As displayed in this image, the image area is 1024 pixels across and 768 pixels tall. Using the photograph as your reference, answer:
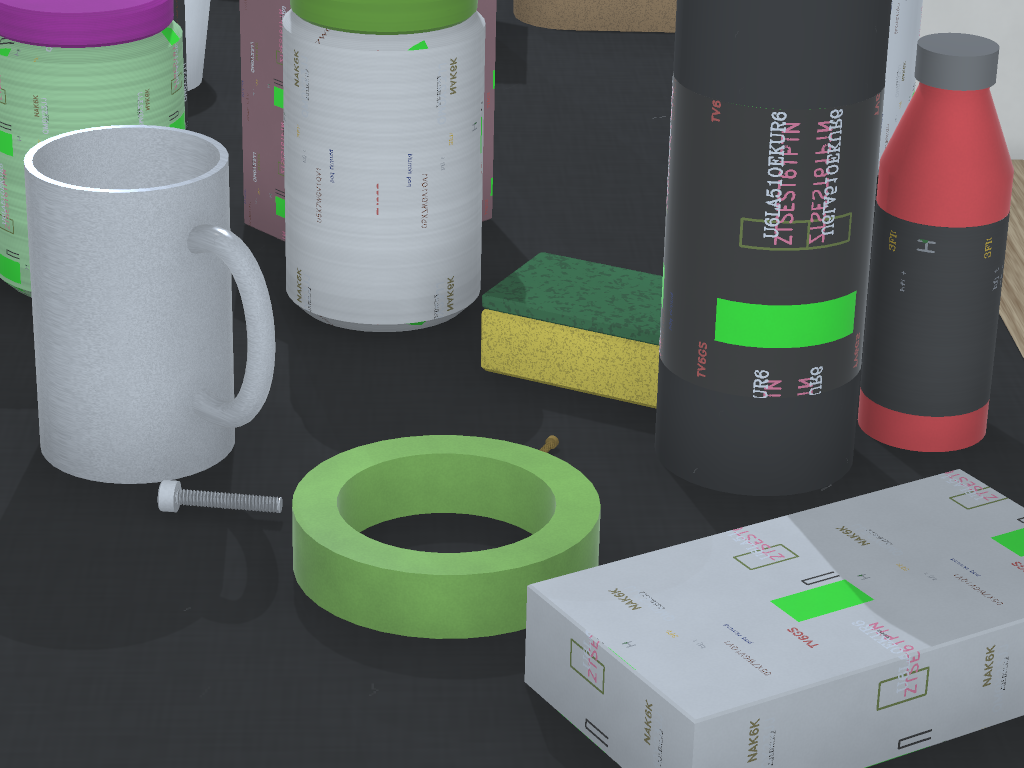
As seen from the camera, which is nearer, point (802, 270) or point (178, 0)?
point (802, 270)

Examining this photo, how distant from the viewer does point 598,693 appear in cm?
79.3

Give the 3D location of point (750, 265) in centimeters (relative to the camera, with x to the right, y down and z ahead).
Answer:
(8.5, -4.2, 92.4)

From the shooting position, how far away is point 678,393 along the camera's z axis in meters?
0.96

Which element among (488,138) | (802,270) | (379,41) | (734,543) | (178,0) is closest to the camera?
(734,543)

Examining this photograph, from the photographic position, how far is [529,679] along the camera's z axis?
2.726ft

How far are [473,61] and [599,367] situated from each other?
0.455ft

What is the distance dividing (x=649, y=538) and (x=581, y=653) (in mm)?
136

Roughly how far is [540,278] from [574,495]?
7.01 inches

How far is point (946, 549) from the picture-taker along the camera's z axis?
0.85 metres

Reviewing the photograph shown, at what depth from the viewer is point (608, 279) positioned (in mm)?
1063

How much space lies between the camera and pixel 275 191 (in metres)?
1.18

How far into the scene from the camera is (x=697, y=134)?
0.92 meters

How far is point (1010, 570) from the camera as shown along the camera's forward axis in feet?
2.74

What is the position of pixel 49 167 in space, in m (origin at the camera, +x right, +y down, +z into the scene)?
(-0.171, -0.080, 0.961)

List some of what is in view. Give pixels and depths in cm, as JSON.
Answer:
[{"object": "mug", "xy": [140, 304], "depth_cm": 93.0}, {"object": "sponge", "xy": [576, 327], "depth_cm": 103.0}]

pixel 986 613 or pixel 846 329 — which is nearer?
pixel 986 613

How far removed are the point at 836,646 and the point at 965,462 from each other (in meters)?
0.22
